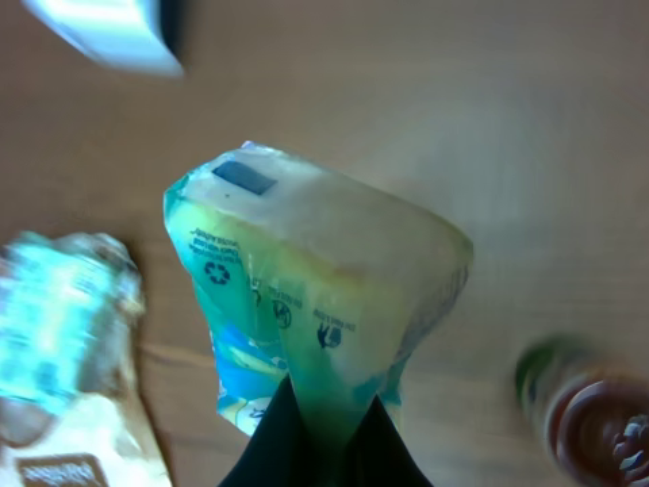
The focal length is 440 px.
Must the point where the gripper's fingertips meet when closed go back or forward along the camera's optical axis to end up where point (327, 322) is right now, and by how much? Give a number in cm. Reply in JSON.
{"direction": "back", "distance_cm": 1.7}

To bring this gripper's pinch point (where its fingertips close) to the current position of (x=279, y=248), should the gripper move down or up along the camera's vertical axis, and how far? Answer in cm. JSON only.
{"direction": "up", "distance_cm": 3.4}

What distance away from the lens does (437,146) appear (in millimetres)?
309

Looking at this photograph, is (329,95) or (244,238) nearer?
(244,238)

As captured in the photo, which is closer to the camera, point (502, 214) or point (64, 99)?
point (502, 214)

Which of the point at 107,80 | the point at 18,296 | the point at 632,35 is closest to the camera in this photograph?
the point at 632,35

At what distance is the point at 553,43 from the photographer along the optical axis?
290 mm

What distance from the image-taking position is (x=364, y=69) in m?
0.319

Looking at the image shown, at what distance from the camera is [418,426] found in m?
0.318

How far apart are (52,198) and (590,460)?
0.428 meters

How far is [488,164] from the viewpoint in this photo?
302mm

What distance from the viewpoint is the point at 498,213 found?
0.301 m

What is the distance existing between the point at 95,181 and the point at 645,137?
16.24 inches

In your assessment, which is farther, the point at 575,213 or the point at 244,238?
the point at 575,213

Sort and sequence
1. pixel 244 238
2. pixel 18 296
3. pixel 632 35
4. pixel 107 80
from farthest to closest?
pixel 107 80
pixel 18 296
pixel 632 35
pixel 244 238

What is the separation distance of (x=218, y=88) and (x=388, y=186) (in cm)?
15.4

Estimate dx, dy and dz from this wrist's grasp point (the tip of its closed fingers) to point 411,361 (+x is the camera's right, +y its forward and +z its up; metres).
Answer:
(0.061, 0.223, -0.052)

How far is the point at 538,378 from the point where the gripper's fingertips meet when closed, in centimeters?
25.0

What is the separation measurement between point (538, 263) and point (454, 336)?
7.7 centimetres

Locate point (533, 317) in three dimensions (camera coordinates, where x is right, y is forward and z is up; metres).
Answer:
(0.145, 0.299, -0.051)

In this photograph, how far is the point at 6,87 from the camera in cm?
38.6

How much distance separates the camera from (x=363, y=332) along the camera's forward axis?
7.5 cm

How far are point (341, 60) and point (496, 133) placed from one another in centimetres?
12.4

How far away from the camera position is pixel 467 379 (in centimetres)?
31.0

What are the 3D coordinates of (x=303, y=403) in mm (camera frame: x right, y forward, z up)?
(-4, 79, -29)

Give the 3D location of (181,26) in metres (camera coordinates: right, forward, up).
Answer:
(-0.112, 0.346, 0.171)

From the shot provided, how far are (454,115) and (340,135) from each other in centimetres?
8.3
